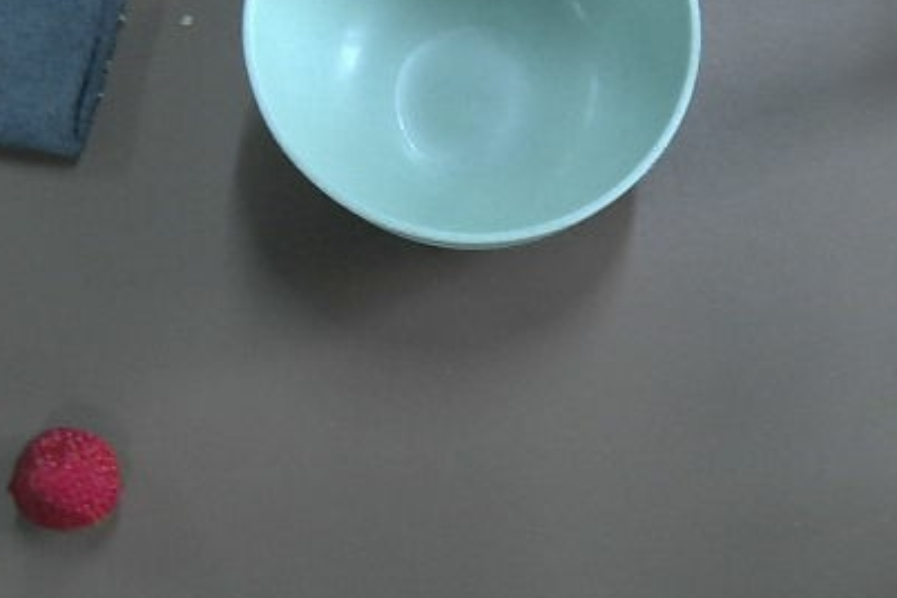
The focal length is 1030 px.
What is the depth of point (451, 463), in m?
0.337
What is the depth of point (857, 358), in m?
0.347
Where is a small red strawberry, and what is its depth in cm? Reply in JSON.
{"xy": [65, 487], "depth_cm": 30.4}
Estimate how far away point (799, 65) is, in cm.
36.6
